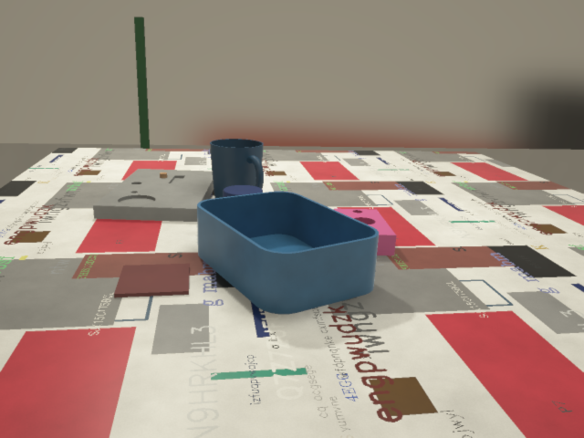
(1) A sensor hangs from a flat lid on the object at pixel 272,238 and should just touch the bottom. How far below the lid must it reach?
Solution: 5.1 cm
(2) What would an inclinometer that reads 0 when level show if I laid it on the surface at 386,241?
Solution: 90 deg
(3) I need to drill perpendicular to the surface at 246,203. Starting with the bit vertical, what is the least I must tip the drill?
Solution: 90 deg
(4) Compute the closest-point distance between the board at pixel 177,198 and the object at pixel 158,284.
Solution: 14.1 cm
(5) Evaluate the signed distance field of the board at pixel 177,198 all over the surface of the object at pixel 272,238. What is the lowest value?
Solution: 8.5 cm
